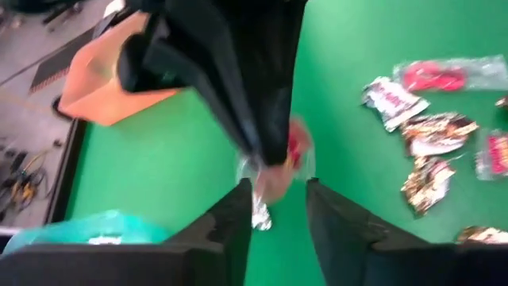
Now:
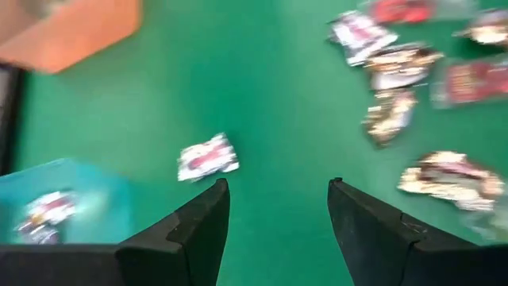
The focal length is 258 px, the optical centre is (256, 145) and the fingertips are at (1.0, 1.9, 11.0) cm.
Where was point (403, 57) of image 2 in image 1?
[439, 126]
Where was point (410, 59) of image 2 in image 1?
[446, 129]
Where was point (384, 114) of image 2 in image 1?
[423, 181]
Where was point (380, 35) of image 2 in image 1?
[413, 102]
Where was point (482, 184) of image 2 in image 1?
out of view
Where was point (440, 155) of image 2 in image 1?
[482, 231]
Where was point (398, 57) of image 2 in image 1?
[435, 126]
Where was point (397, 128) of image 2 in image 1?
[437, 199]
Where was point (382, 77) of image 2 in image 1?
[420, 144]
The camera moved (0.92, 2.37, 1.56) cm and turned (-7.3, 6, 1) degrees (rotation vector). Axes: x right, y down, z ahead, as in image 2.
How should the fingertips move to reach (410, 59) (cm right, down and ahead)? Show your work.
In image 1: (446, 129)
Lens distortion: small
With the camera's turn undone = (446, 129) rotated by (7.3, -6, -1) degrees = (409, 95)
Parallax in y = 95 − 59 = 36 px
Pixels from centre = 95 − 145 = -50 px
Depth = (focal length × move down − pixels from centre × move ahead) / parallax = (258 × 2.37 − (-50) × 1.56) / 36 = (611.46 − (-78)) / 36 = 689.46 / 36 = 19.2 cm
Right of the camera ≈ 11.7 cm
Down from the camera ≈ -6.4 cm
Offset = (right, down, depth) − fingertips = (11.7, -6.4, 19.2) − (1.0, 1.9, 11.0) = (10.7, -8.3, 8.2) cm
Between the fingers? no
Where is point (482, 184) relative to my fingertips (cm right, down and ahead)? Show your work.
In image 1: out of view, so can't triangulate
Depth by eye ≈ 15.2 cm
Right of the camera ≈ 13.5 cm
Down from the camera ≈ 2.3 cm
Offset = (right, down, depth) − fingertips = (13.5, 2.3, 15.2) − (1.0, 1.9, 11.0) = (12.5, 0.4, 4.2) cm
Between the fingers? no
